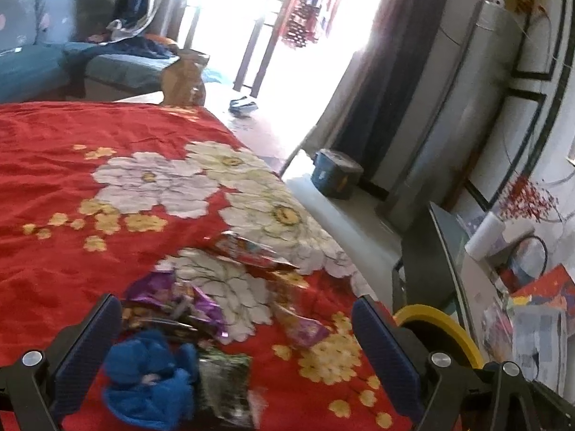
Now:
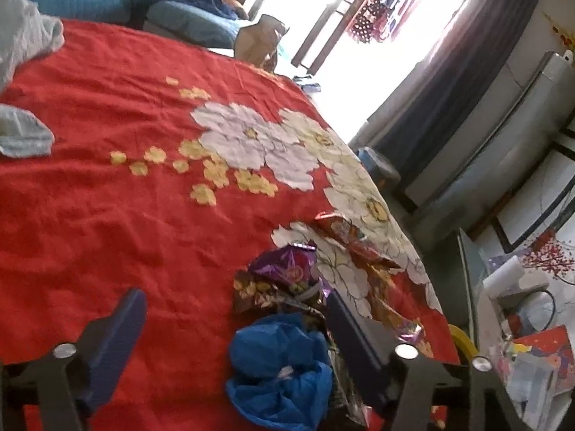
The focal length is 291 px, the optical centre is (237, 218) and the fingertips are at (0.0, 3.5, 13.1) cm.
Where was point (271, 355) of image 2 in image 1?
[130, 365]
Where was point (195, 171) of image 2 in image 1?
[89, 226]
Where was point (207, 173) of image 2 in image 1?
[98, 225]
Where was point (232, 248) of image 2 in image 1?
[116, 283]
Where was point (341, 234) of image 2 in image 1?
[229, 249]
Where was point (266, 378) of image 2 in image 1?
[130, 384]
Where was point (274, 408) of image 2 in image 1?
[139, 409]
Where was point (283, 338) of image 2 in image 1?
[142, 350]
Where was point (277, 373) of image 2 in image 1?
[139, 380]
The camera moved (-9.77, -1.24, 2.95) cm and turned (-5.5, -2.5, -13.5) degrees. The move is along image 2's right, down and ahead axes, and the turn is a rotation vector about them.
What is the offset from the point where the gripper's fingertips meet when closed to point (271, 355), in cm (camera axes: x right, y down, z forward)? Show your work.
In image 1: (130, 365)
Lens distortion: too large to triangulate
Estimated depth: about 14.4 cm
Right of the camera: about 1.9 cm
Down from the camera: about 7.4 cm
From the fingertips = (right, down, depth) - fingertips = (1.9, 7.4, 14.4) - (0.0, 3.5, 13.1) = (1.9, 3.9, 1.3) cm
Between the fingers? no
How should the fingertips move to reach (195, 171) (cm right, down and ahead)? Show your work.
In image 1: (89, 226)
Lens distortion: too large to triangulate
Estimated depth: about 24.3 cm
Right of the camera = (x - centre x) * depth / focal length = (195 - 237) * 24.3 / 291 = -3.5 cm
Down from the camera = (y - centre y) * depth / focal length = (171 - 218) * 24.3 / 291 = -3.9 cm
From the fingertips = (right, down, depth) - fingertips = (-3.5, -3.9, 24.3) - (0.0, 3.5, 13.1) = (-3.5, -7.4, 11.2) cm
Between the fingers? no
